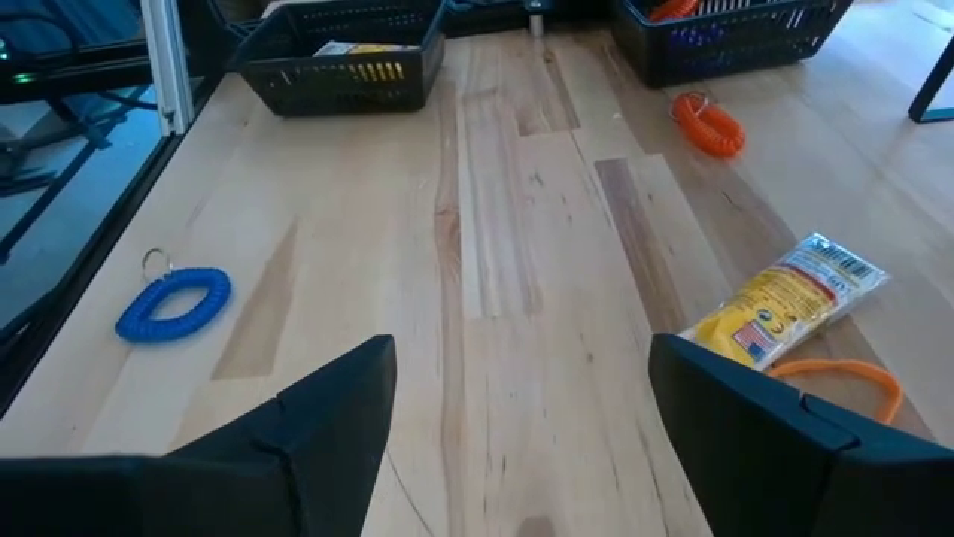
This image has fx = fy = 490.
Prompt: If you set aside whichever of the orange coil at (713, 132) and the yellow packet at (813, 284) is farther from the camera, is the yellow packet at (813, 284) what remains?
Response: yes

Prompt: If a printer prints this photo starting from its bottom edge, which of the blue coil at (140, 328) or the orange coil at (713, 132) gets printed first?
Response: the blue coil

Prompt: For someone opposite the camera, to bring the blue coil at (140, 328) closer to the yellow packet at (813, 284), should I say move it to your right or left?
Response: left

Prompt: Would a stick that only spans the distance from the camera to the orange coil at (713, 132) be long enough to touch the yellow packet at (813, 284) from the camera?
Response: yes

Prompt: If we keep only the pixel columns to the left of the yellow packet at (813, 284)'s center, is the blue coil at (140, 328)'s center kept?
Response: yes

